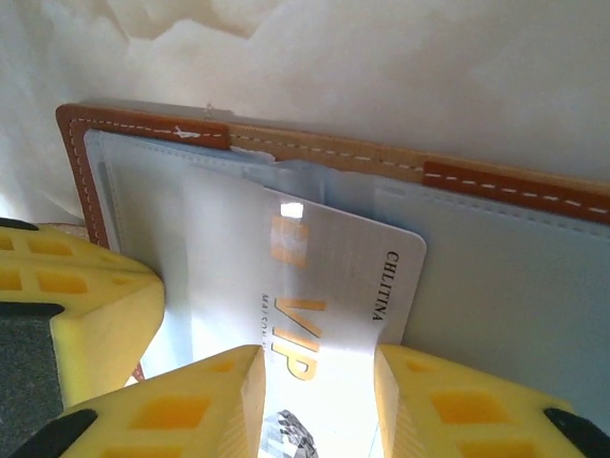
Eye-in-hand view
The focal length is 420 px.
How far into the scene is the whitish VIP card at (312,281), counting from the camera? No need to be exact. The camera is 93 millimeters from the whitish VIP card at (312,281).
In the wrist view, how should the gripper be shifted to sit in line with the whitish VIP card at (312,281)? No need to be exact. Needs 2 millimeters to the left and 17 millimeters up to point at the whitish VIP card at (312,281).
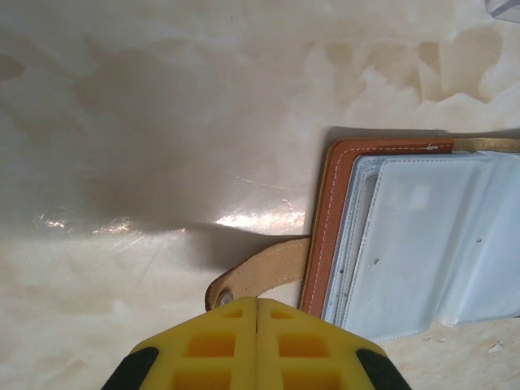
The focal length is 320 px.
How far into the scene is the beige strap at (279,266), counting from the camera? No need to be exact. The camera is 133 millimeters from the beige strap at (279,266).
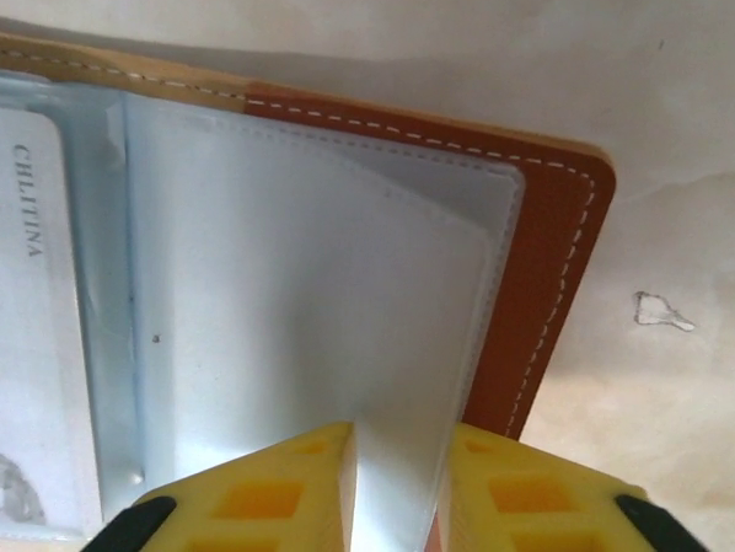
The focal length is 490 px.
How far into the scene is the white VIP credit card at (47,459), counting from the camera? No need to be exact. The camera is 94 millimeters from the white VIP credit card at (47,459).
